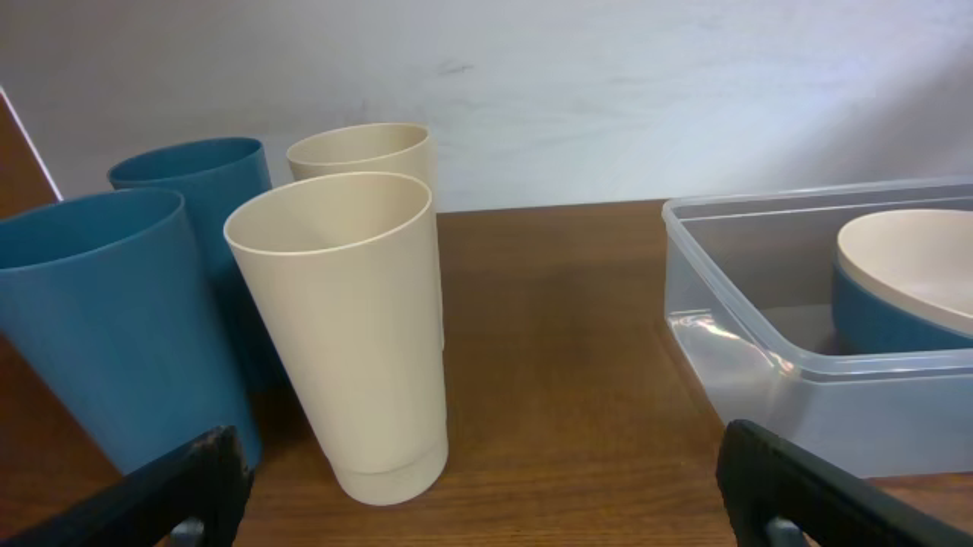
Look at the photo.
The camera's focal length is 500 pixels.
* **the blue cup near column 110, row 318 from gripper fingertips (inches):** 7.8
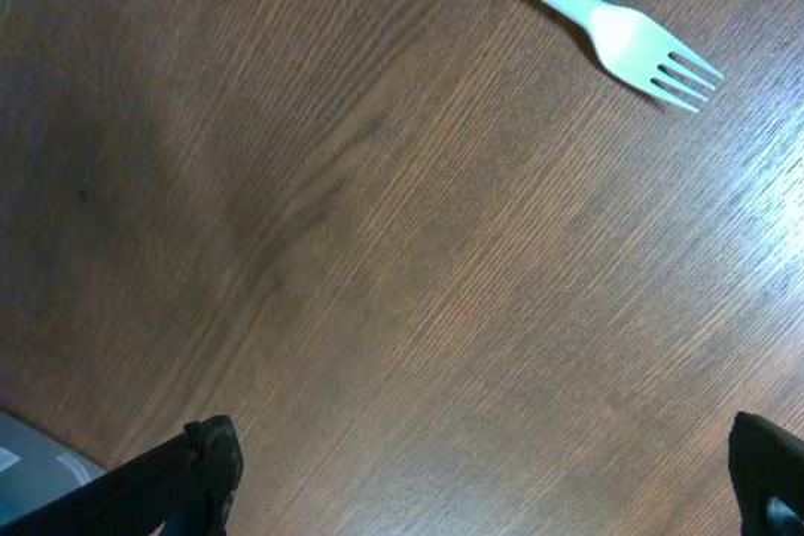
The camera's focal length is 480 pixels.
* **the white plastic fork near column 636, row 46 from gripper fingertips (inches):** 7.2
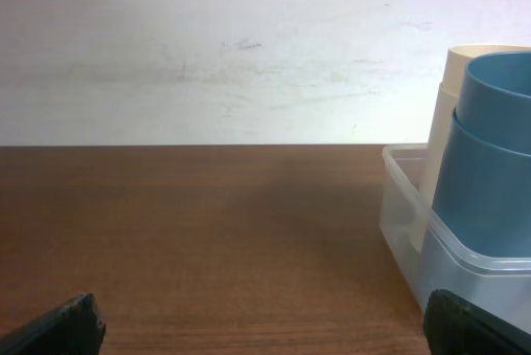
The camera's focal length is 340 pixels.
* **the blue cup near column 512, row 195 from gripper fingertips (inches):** 7.0
